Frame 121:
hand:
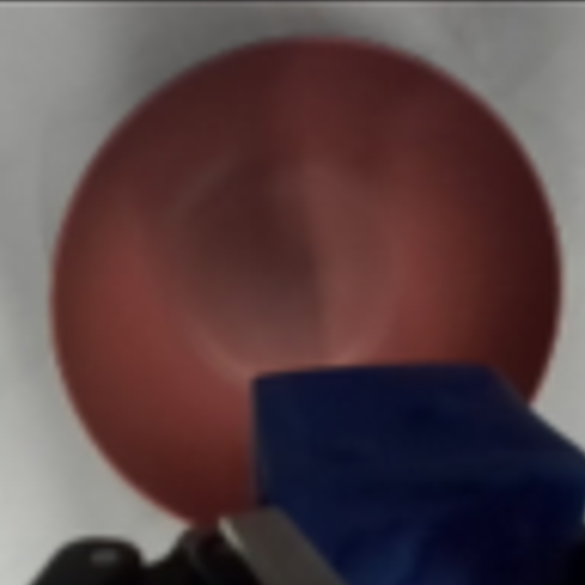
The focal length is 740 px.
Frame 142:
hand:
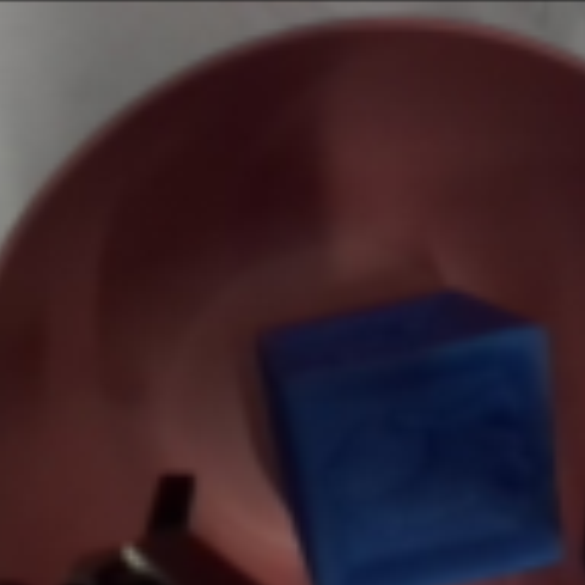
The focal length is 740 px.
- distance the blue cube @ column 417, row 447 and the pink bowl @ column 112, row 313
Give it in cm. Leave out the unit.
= 8.1
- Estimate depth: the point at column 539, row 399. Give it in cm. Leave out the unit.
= 15.7
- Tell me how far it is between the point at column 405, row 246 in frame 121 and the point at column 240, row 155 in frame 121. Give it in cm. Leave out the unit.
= 7.7
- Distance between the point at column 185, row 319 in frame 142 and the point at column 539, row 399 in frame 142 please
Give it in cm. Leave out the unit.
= 9.0
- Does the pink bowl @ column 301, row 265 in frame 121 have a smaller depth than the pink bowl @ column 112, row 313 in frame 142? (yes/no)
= no
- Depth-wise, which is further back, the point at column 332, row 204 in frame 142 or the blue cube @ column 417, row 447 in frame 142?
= point at column 332, row 204 in frame 142
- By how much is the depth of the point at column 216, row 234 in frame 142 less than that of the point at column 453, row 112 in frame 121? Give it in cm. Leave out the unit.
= 7.4
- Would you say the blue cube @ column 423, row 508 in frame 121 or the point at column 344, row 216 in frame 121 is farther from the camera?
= point at column 344, row 216 in frame 121
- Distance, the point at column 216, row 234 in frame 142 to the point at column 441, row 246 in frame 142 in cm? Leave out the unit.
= 6.1
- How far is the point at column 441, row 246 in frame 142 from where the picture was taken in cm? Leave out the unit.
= 20.4
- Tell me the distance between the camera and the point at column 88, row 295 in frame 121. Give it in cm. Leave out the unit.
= 26.2
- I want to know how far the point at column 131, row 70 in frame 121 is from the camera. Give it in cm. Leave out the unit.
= 29.3
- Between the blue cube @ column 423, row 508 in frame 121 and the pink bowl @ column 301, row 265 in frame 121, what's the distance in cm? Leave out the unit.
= 19.8
